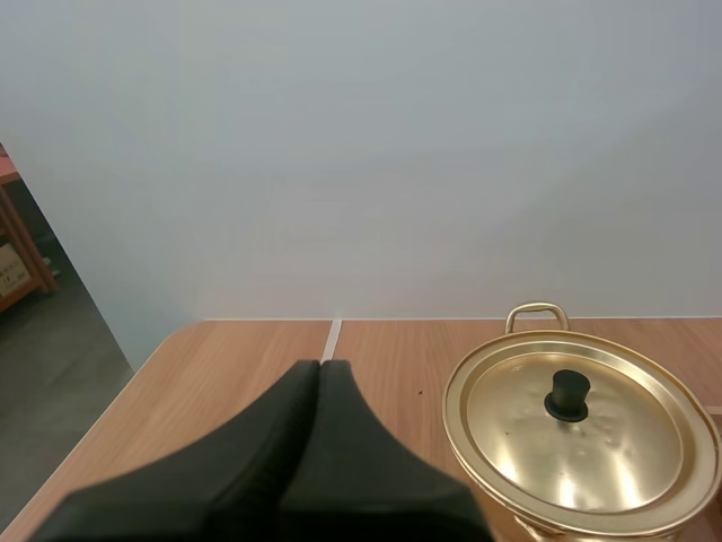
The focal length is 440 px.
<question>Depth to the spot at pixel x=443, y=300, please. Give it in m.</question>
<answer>0.508 m</answer>
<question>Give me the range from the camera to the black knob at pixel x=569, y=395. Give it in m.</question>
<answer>0.278 m</answer>
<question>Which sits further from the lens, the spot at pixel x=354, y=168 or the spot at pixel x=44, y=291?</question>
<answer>the spot at pixel x=44, y=291</answer>
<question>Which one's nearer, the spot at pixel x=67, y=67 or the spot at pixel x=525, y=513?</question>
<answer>the spot at pixel x=525, y=513</answer>
